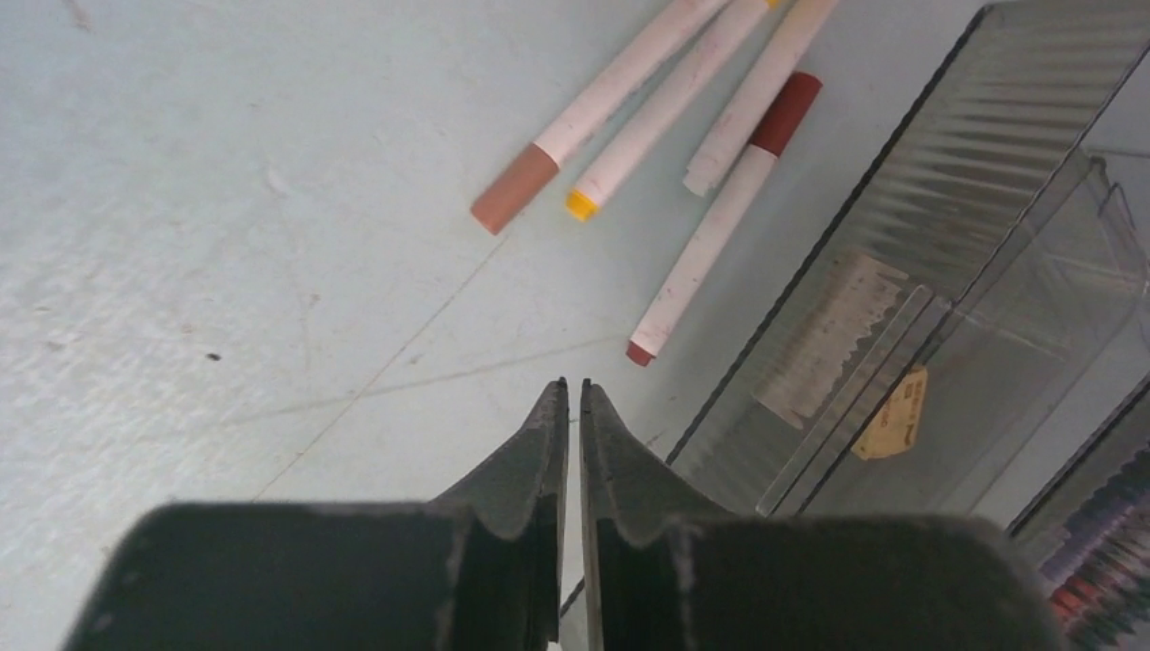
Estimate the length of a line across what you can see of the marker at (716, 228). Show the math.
True size ≈ 12.2 cm
Opposite edges: (636, 361), (809, 74)
Size in the image = √((809 - 636)² + (361 - 74)²) = 335 px
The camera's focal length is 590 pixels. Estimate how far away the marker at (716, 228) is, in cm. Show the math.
Depth = focal length × true size / size in the image = 590 × 12.2 / 335 = 21.5 cm
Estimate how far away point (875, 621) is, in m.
0.030
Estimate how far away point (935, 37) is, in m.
0.230
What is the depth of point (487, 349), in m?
0.214
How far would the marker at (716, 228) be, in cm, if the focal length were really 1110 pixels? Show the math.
Depth = focal length × true size / size in the image = 1110 × 12.2 / 335 = 40.4 cm
